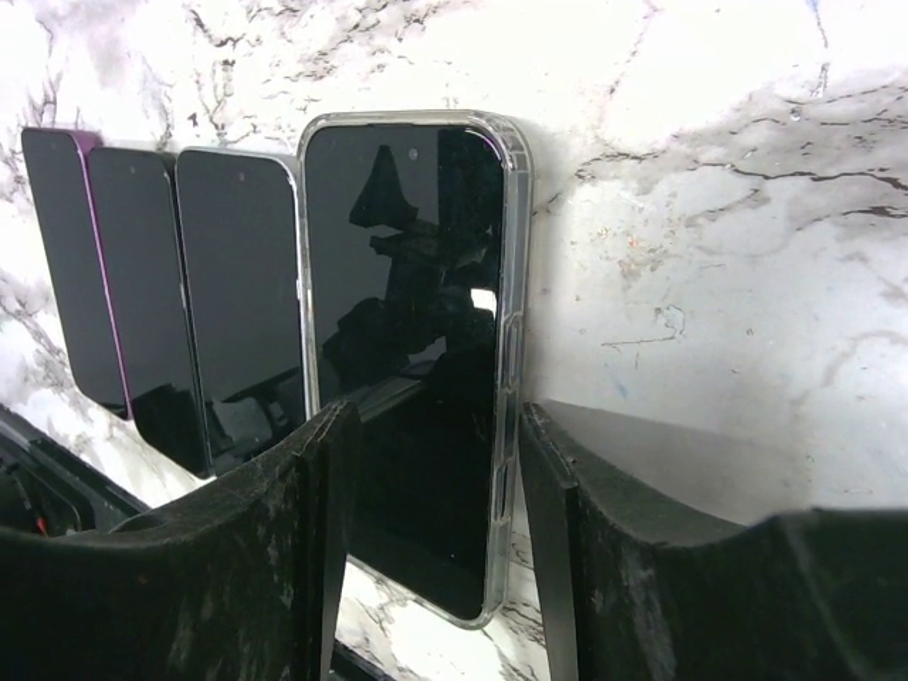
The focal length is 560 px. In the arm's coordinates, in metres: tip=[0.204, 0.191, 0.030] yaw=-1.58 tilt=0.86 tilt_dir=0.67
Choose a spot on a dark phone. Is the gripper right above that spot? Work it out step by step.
Dark phone: pixel (131, 180)
Spot straight below the gripper: (448, 411)
Offset right in the image ≈ -0.162 m
Offset up in the image ≈ 0.069 m
Image right, in the arm's axes = (cos(yaw), sin(yaw)) = (cos(-1.58), sin(-1.58)) = (-0.009, -1.000)
Image up, in the arm's axes = (-sin(yaw), cos(yaw)) = (1.000, -0.009)
Move = offset right * image right + offset up * image up = -0.162 * (-0.009, -1.000) + 0.069 * (1.000, -0.009) = (0.070, 0.161) m
Goal = tip + move = (0.204, 0.191) + (0.070, 0.161) = (0.274, 0.352) m
Length of the move = sqrt(0.070^2 + 0.161^2) = 0.176 m
Lined up (within 0.02 m)? 0.176 >= 0.02, so no
